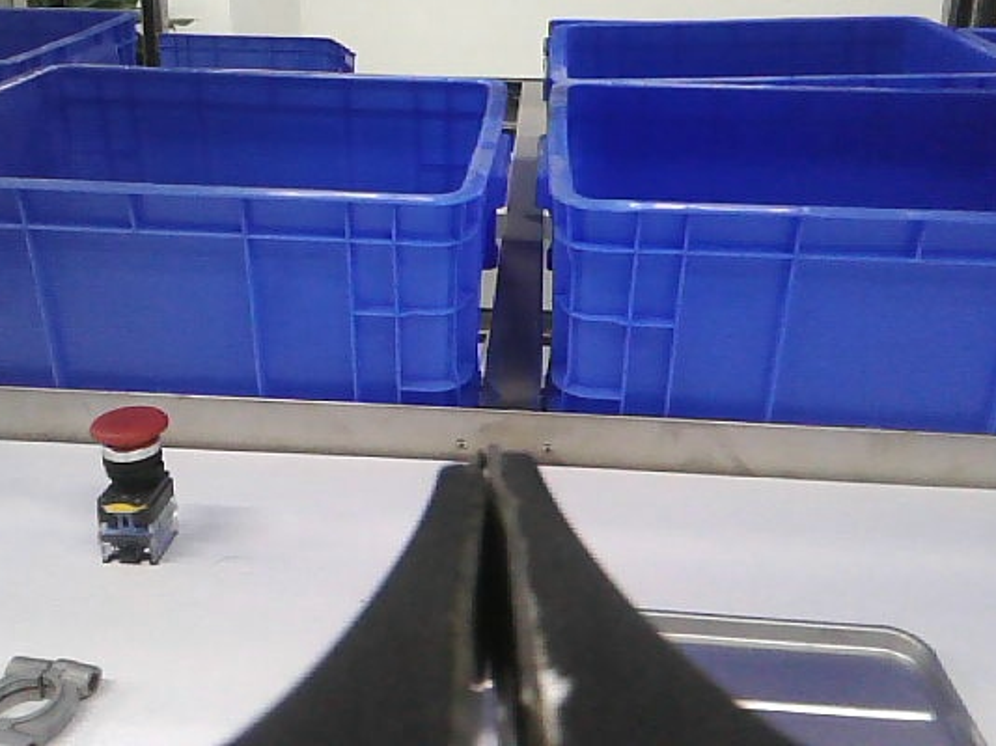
is the grey metal clamp block at (x=60, y=681) on the right of the claw? (yes/no)
Answer:
no
So in this frame, is the gripper off to the right or the left of the tray at (x=832, y=685)?
Answer:
left
